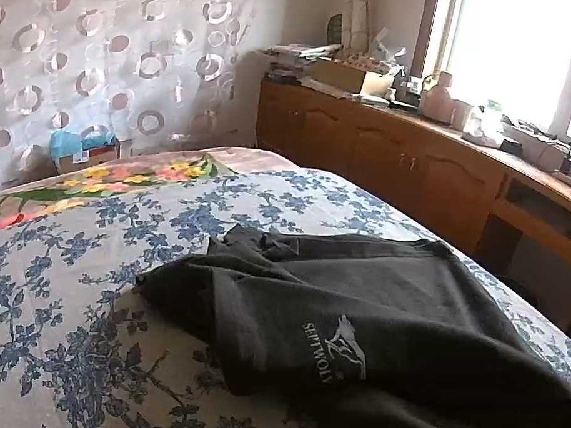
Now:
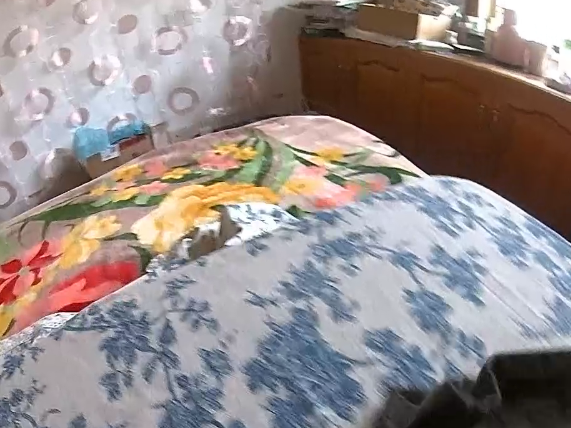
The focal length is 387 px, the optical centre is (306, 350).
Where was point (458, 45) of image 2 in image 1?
[395, 101]
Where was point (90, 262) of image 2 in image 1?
hidden
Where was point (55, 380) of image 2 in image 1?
[68, 223]
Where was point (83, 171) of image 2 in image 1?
[55, 169]
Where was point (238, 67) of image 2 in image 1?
[203, 100]
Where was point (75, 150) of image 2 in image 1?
[50, 150]
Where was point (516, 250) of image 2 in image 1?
[339, 200]
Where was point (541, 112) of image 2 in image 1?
[452, 160]
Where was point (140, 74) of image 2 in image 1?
[119, 91]
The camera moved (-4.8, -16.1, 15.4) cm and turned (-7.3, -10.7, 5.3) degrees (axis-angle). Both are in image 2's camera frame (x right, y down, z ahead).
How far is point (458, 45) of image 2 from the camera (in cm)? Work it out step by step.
In image 1: (395, 101)
Lens distortion: too large to triangulate
Estimated depth ≈ 106.8 cm
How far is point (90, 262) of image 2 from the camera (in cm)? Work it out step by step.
In image 1: hidden, so can't triangulate
Estimated depth ≈ 64.9 cm
